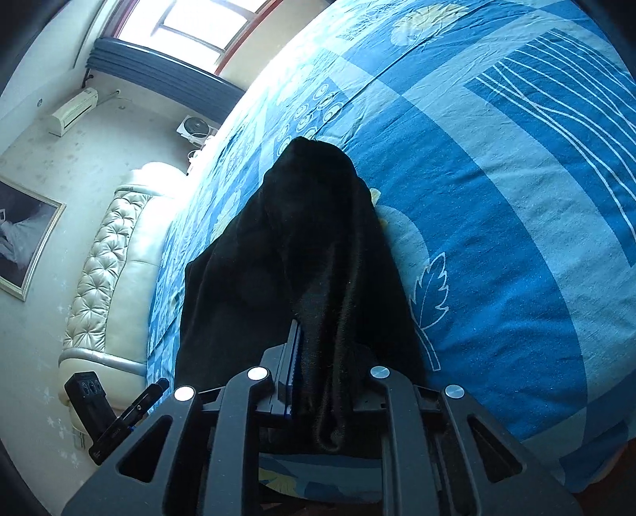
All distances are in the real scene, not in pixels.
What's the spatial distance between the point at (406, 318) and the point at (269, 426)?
3.2 inches
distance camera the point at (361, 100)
8.2 inches
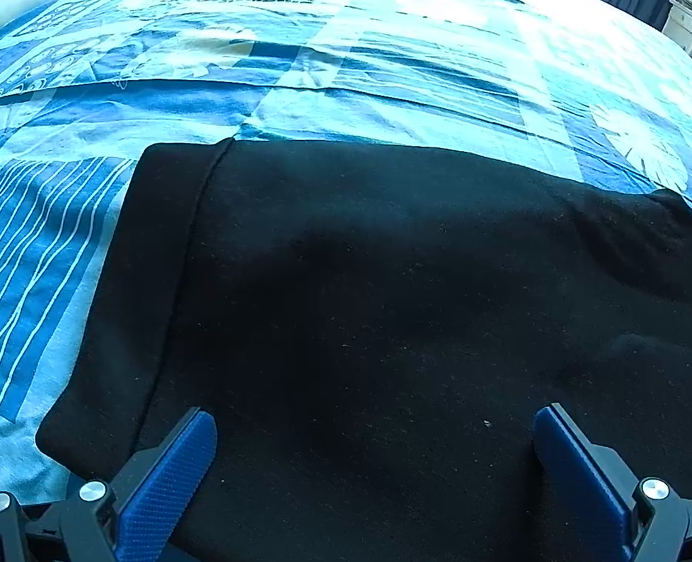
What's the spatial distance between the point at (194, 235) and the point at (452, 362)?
3.9 inches
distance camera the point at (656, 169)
9.8 inches
